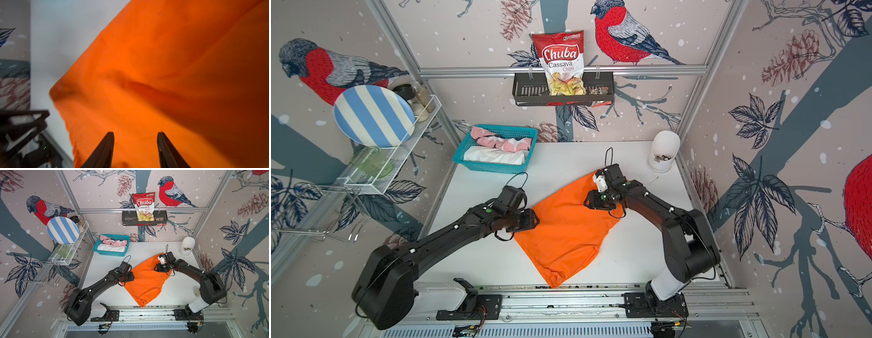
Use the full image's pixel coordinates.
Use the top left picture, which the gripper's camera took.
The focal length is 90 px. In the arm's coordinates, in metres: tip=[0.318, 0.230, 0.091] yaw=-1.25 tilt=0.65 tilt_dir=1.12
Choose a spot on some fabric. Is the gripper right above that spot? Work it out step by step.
Fabric: pixel (160, 72)
Spot straight below the gripper: (156, 113)
Gap right in the picture ≈ 0.011 m
Gap up in the picture ≈ 0.064 m
Picture right, in the arm's axes = (cos(yaw), sin(yaw)) = (cos(-1.25), sin(-1.25)) = (0.315, -0.949)
Picture up, in the arm's axes = (-sin(yaw), cos(yaw)) = (0.949, 0.315)
Move = gap right × picture right + gap up × picture up = 0.011 × (0.315, -0.949) + 0.064 × (0.949, 0.315) = (0.064, 0.010) m
New position = tip + move = (0.318, 0.230) + (0.064, 0.010) = (0.382, 0.240) m
Distance to move = √(0.064² + 0.010²) = 0.065 m
Lined up (within 0.02 m)? 0.065 ≥ 0.02, so no
